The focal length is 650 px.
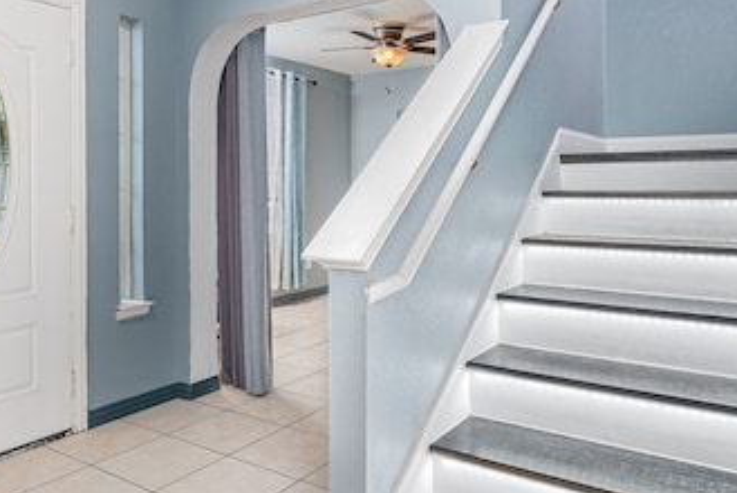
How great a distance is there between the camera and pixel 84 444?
10.1 feet

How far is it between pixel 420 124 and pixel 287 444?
1.84 metres

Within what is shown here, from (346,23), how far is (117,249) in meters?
2.75

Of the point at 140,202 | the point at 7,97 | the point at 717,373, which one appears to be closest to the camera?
the point at 717,373

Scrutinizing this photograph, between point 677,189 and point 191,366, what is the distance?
2666 millimetres

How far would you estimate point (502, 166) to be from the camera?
2.50m

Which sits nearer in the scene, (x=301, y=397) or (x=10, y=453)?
(x=10, y=453)

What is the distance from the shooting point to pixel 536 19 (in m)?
2.75

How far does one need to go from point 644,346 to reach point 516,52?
1220 millimetres

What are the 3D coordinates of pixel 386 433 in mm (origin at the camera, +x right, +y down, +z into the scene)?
(43, 505, 1843)

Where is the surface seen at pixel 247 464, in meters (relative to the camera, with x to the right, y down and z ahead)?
(-0.54, 0.95, 2.93)

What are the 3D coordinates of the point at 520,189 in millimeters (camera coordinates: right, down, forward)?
(618, -244, 2702)

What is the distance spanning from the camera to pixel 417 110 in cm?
207

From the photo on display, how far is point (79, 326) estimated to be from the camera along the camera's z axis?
3.16 metres

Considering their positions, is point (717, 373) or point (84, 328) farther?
point (84, 328)

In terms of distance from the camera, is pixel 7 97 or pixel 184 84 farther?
pixel 184 84

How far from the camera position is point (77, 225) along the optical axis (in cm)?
310

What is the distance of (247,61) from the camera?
3.89 meters

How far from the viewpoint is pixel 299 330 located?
18.5ft

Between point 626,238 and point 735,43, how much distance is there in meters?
1.81

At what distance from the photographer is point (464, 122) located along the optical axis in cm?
232

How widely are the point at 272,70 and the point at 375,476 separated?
5.12m

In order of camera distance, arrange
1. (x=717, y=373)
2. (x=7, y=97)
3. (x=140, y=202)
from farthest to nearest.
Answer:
1. (x=140, y=202)
2. (x=7, y=97)
3. (x=717, y=373)
